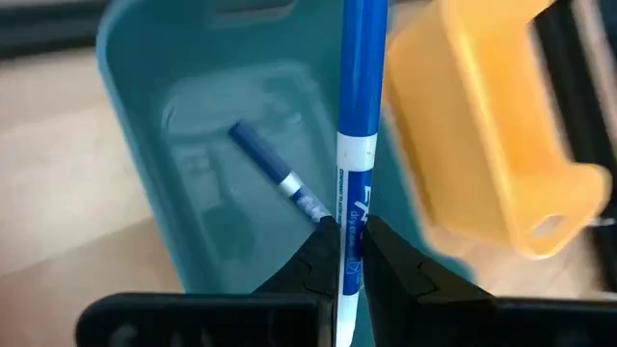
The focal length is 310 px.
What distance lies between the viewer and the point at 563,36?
1.254 ft

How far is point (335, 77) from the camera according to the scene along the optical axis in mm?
211

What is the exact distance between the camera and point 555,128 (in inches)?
15.00

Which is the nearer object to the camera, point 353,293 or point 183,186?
point 353,293

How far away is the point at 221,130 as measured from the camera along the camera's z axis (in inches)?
7.52

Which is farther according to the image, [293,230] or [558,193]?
[558,193]

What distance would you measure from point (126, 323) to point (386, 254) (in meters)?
0.06

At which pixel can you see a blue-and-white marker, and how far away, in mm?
[359,106], 80 mm

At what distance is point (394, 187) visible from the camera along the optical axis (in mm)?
203

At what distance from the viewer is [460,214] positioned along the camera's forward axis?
240mm

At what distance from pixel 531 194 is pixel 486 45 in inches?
5.75

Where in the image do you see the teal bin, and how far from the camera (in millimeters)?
(231,193), 192 millimeters

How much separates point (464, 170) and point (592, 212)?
0.12m

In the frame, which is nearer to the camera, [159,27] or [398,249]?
[398,249]

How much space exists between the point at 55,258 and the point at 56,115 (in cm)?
7.2

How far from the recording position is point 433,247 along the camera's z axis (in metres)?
0.27

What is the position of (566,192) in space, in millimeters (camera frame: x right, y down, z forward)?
(223, 14, 270)

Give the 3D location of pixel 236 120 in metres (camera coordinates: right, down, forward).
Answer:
(-0.047, -0.035, 0.195)

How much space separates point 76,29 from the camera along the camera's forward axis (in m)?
0.16
